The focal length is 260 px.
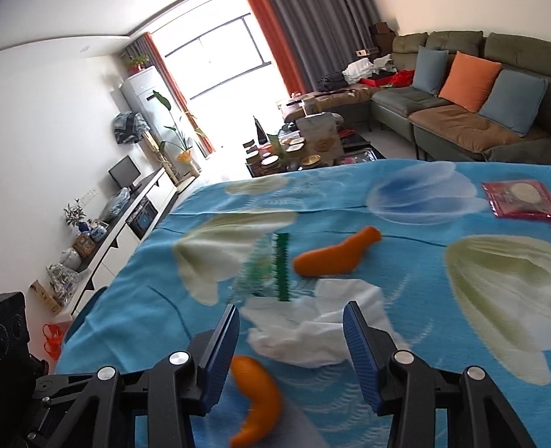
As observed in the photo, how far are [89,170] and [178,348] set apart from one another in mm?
2666

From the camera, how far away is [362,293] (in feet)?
0.515

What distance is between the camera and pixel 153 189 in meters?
2.508

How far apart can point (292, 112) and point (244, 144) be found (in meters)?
1.014

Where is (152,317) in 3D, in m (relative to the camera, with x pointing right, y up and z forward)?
(-0.130, -0.094, 0.231)

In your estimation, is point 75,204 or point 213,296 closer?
point 213,296

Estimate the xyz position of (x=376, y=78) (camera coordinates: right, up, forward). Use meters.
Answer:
(0.965, 1.472, 2.096)

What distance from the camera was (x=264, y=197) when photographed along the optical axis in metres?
0.332

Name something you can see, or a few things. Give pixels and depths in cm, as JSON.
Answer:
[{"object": "blue cloth", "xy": [461, 347], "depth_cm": 10.5}, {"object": "crumpled tissue", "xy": [321, 327], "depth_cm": 13.9}]

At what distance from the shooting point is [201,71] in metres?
3.284

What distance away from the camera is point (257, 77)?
3.416 m

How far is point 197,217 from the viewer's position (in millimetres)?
371

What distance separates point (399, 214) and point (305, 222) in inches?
3.64

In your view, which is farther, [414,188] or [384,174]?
[384,174]

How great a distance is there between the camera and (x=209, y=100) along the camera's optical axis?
3551 millimetres

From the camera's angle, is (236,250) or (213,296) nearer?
(213,296)

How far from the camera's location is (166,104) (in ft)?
9.411

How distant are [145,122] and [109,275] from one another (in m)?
2.117
